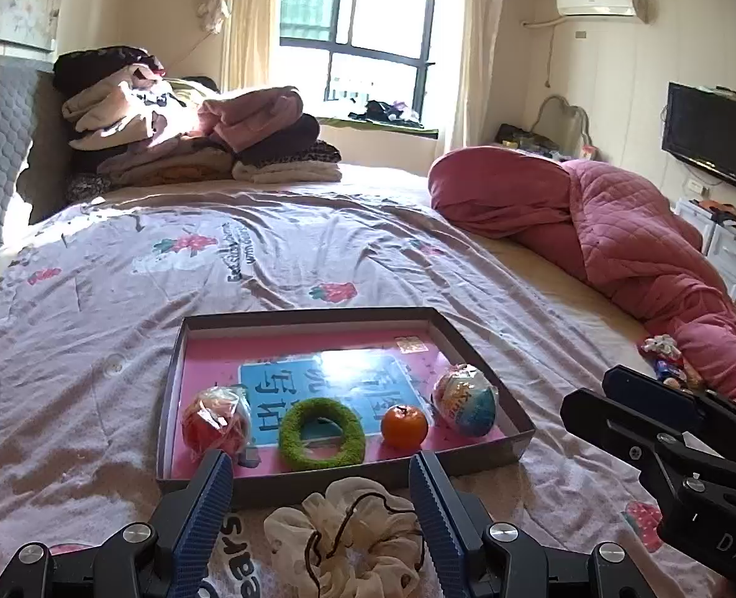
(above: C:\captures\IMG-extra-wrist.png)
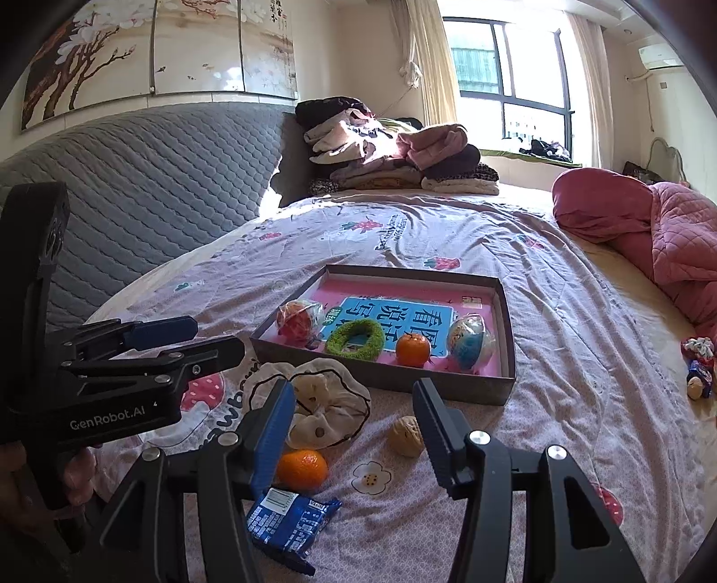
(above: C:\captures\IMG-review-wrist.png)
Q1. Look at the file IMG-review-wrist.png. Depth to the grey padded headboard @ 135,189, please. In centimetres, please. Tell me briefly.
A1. 56.2 centimeters, roughly.

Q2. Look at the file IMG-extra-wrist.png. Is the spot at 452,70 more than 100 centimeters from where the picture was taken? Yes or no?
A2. Yes

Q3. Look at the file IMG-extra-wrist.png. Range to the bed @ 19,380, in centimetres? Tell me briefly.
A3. Looks like 27.2 centimeters.

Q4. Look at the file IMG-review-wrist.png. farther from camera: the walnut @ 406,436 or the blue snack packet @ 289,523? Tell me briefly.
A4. The walnut is the more distant one.

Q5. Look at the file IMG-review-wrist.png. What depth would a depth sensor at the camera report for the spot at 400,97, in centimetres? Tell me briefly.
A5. Depth: 208.0 centimeters.

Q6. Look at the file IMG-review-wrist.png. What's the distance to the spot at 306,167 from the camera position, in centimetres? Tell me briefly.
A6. The spot at 306,167 sits about 132.9 centimeters away.

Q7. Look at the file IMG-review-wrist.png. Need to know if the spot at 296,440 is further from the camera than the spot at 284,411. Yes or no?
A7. Yes

